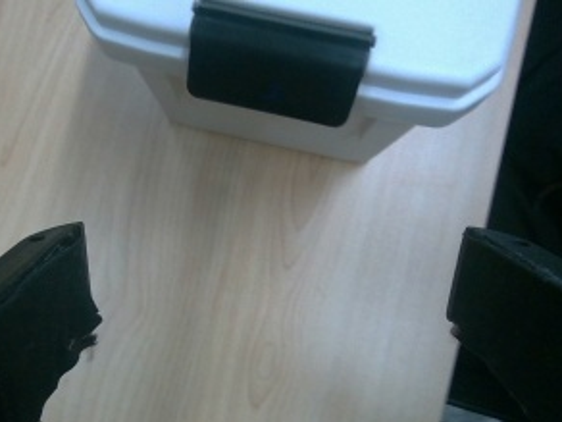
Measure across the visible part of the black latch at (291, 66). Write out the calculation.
True span ≈ 6.6 cm
Edge pixels: (190, 47), (360, 80)
Span in pixels = √((360 − 190)² + (80 − 47)²) = 173 px
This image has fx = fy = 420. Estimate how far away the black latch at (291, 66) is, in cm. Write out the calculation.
Depth = focal length × true span ÷ span in pixels = 420 × 6.6 ÷ 173 = 16.0 cm
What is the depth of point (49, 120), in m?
0.314
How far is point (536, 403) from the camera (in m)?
0.073
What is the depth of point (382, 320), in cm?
28.7
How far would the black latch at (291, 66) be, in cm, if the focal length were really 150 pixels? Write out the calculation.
Depth = focal length × true span ÷ span in pixels = 150 × 6.6 ÷ 173 = 5.7 cm
